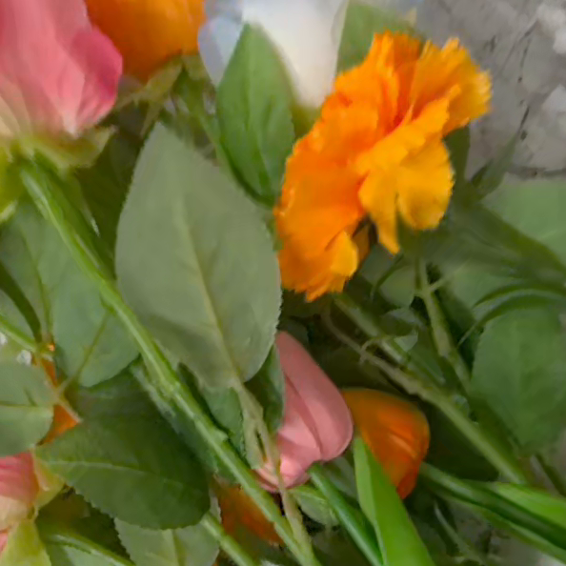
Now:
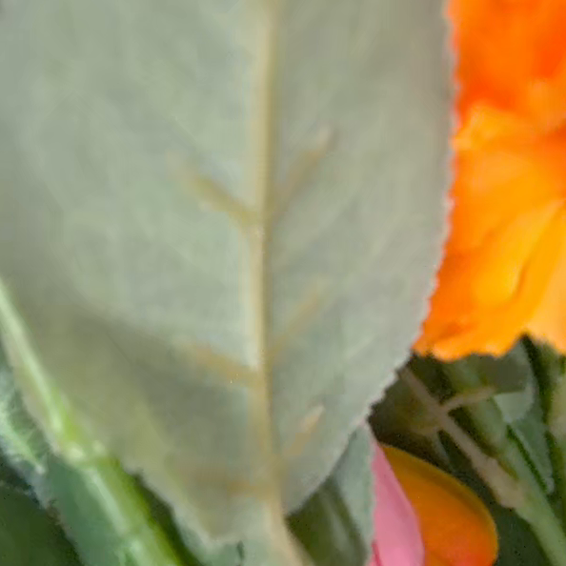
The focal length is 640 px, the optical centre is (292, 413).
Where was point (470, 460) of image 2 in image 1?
[389, 375]
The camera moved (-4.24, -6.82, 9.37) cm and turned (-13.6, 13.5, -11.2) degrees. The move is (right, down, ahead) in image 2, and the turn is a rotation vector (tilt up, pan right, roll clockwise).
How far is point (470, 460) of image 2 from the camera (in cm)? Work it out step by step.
Same point in image 1: (389, 375)
Lens distortion: small
Corrected for the turn = (389, 375) rotated by (13.6, -13.5, 11.2) degrees = (259, 224)
Disparity in y = 224 - 460 = -236 px
Pixels from centre = 224 - 413 = -189 px
Depth = (focal length · move down - pixels from centre · move ahead) / disparity = (640 · (-6.82) - (-189) · 9.37) / (-236) = (-4364.8 - (-1770.93)) / (-236) = -2593.87 / (-236) = 11.0 cm
